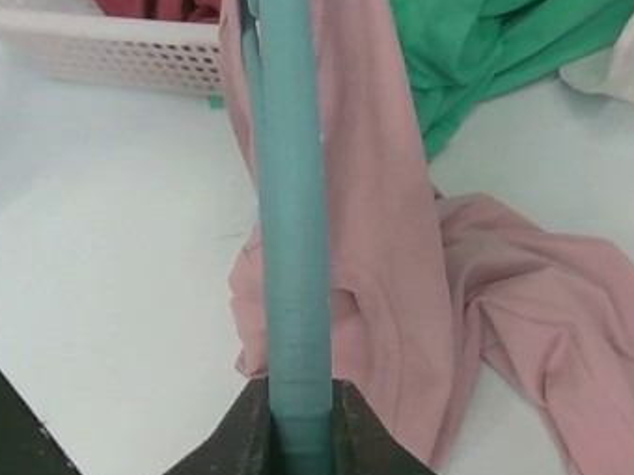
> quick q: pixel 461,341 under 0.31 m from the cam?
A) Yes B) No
B
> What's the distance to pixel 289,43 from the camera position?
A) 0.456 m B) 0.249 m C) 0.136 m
C
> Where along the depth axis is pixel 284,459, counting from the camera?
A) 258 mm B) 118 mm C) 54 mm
B
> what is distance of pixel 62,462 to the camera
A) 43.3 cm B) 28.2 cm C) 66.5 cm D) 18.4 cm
A
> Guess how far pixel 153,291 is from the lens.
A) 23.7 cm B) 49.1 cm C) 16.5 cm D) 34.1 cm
B
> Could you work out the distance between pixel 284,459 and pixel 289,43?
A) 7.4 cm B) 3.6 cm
A
